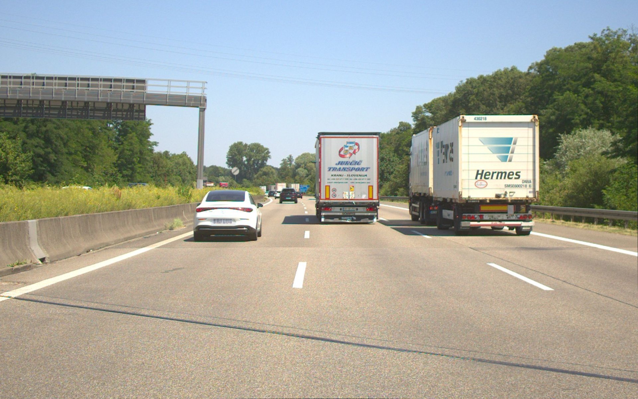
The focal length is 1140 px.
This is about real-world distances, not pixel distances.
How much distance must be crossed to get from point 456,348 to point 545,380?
1.97m

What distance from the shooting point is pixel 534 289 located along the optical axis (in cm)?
1684

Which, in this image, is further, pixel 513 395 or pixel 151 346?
pixel 151 346

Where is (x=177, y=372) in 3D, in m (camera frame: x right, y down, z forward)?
(-1.13, 1.42, 9.19)

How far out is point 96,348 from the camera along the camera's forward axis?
10500 mm

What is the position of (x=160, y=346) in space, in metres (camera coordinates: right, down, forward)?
(-1.45, 1.39, 10.55)

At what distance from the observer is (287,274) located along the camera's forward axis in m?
19.3

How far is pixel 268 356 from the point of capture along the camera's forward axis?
33.3ft

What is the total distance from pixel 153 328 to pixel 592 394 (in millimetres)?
5238

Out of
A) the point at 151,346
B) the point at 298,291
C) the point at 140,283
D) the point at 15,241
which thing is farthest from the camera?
the point at 15,241

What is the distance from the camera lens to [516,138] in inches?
1373

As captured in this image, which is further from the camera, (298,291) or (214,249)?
(214,249)

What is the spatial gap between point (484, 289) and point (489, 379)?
7.96m

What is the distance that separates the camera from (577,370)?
9.47 meters

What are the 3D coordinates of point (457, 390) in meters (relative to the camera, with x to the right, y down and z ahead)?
(1.04, 1.44, 8.44)

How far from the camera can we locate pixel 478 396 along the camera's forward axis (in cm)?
819

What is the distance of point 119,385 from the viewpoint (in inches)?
337

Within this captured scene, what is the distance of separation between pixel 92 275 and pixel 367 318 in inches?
289

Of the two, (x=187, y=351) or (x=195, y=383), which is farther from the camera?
(x=187, y=351)

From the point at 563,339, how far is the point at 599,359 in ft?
4.36

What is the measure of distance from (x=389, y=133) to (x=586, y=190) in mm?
11997

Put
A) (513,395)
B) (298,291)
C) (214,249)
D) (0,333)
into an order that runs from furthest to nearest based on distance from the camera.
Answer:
(214,249)
(298,291)
(0,333)
(513,395)

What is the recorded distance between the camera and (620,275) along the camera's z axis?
1993cm
